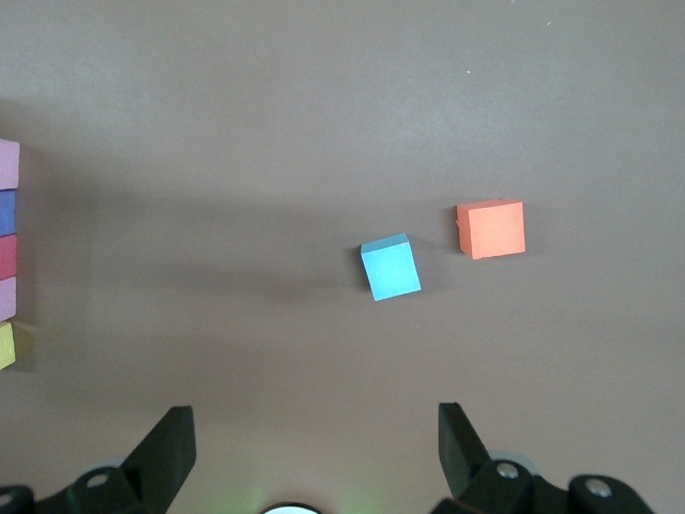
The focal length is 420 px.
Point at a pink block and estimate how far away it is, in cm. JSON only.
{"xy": [8, 147], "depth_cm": 52.1}
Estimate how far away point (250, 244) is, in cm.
54.8
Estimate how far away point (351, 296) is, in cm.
55.7
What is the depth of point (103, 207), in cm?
54.7
